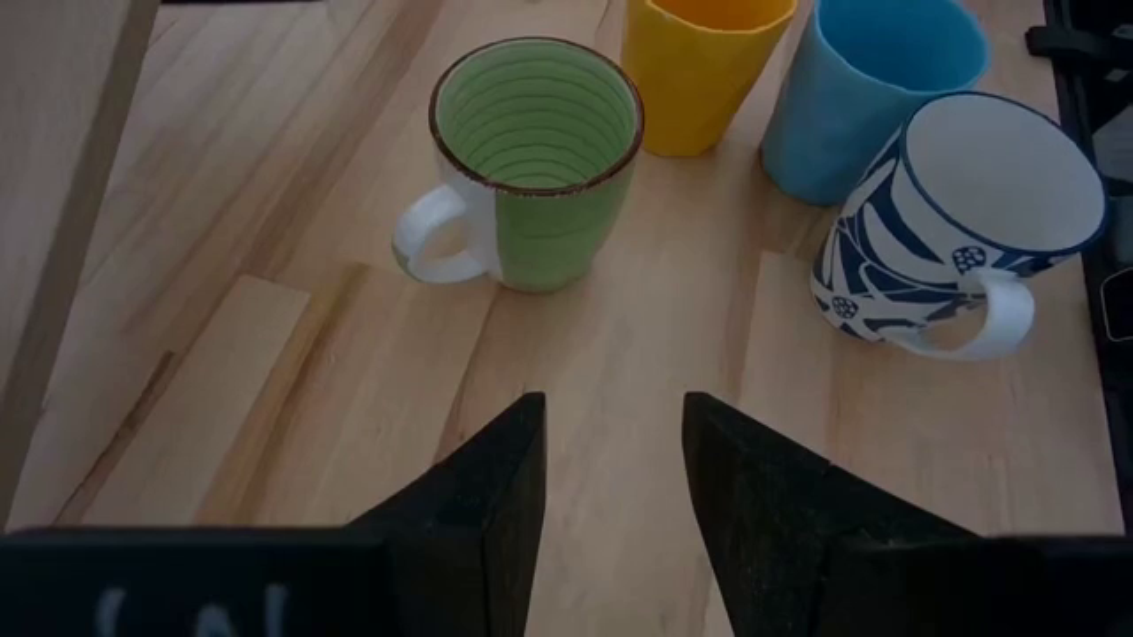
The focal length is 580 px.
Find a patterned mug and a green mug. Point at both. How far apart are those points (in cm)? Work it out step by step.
Patterned mug: pixel (978, 200), depth ≈ 26.1 cm
Green mug: pixel (537, 117), depth ≈ 27.0 cm
Offset across the image ≈ 20.7 cm
Depth offset = 27.0 - 26.1 = 0.9 cm
Straight-line distance = sqrt(offset across the image^2 + depth offset^2) = sqrt(20.7^2 + 0.9^2) = 20.7 cm
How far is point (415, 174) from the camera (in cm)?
34.3
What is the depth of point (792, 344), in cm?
31.4
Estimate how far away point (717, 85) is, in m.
0.303
